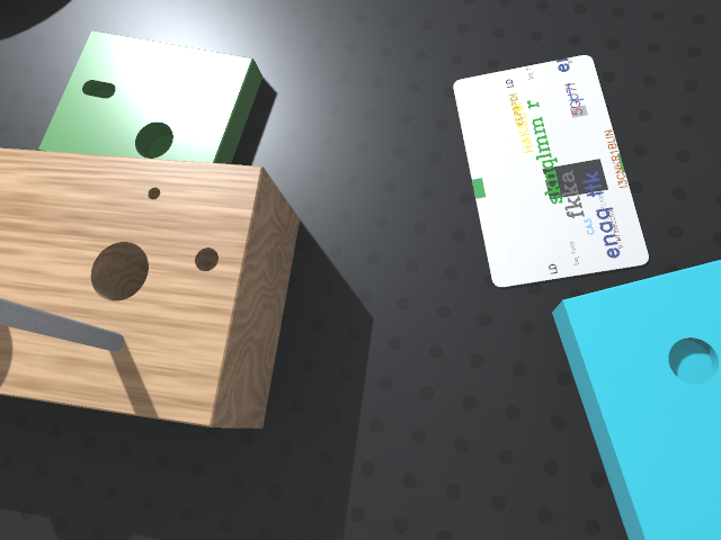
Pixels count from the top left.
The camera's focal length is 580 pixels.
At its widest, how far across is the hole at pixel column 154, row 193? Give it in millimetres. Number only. 4
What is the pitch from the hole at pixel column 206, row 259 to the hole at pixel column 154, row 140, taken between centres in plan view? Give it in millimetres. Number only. 73
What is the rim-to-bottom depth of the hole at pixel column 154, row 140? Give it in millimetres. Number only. 11
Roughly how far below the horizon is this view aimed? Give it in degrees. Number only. 72
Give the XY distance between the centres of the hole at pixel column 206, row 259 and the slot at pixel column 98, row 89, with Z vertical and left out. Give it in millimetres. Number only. 110
